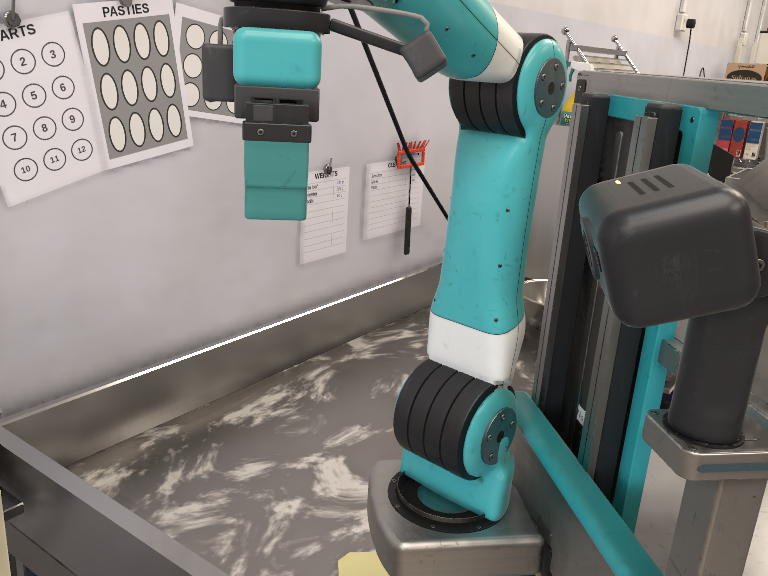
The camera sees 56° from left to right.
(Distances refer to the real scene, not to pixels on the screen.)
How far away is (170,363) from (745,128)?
458.5 cm

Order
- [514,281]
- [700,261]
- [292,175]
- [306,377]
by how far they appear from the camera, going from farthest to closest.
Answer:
1. [306,377]
2. [514,281]
3. [292,175]
4. [700,261]

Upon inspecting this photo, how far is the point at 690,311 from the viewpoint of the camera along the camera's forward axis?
390 mm

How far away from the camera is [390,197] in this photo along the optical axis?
6.956 feet

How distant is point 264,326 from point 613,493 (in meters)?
1.151

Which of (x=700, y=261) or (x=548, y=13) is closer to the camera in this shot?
(x=700, y=261)

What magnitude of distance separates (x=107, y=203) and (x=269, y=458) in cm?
59.4

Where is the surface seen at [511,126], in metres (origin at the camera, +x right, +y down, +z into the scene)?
(0.119, -0.150, 0.664)

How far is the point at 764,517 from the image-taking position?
846 millimetres

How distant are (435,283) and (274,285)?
0.735 metres

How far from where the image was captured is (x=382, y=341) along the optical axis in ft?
6.821

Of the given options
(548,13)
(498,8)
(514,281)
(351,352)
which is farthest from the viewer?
(548,13)

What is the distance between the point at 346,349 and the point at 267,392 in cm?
33.9

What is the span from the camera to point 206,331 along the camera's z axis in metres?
1.651

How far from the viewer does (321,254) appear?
1921 millimetres

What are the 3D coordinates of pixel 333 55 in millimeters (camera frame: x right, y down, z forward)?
(-126, -580, 1781)

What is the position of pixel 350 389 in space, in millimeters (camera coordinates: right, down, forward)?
(-83, 252, 1772)

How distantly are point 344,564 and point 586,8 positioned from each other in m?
2.580

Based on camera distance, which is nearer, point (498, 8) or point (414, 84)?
point (414, 84)

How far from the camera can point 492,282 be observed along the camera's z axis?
0.707m

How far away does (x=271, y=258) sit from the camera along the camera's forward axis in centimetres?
177.1

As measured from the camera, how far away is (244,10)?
0.442 m

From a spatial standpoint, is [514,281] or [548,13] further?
[548,13]
